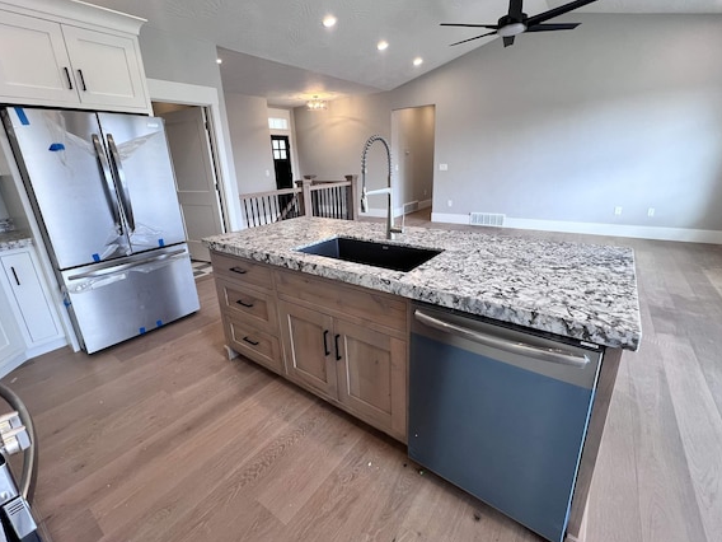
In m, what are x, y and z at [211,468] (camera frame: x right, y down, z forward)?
(-0.72, 0.95, 1.57)

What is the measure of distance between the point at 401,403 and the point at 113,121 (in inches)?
108

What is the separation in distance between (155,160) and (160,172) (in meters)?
0.09

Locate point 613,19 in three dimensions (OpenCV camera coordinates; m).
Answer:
(3.61, -3.60, 4.53)

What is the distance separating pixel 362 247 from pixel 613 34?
5.56 meters

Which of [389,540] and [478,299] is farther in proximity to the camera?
[389,540]

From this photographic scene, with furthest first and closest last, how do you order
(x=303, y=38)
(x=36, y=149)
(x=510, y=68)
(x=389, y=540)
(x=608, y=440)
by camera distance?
(x=510, y=68) → (x=303, y=38) → (x=36, y=149) → (x=608, y=440) → (x=389, y=540)

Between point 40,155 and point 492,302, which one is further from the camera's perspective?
point 40,155

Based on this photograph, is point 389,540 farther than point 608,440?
No

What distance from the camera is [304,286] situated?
5.35ft

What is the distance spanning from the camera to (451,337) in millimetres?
1157

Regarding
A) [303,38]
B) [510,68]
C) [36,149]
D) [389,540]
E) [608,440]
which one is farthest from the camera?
[510,68]

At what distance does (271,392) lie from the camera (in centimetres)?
206

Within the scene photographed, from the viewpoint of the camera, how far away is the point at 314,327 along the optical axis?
1683 mm

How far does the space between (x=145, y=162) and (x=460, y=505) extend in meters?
3.04

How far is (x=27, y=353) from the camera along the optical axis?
8.07 ft

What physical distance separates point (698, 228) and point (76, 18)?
7.47m

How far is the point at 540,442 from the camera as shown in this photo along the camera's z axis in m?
1.07

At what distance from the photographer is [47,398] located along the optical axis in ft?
6.77

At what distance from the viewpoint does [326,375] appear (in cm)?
174

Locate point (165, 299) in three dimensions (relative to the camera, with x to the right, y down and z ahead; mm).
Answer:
(-1727, 250, 2855)

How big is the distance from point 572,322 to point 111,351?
3113 mm

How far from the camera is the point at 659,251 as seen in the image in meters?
4.49
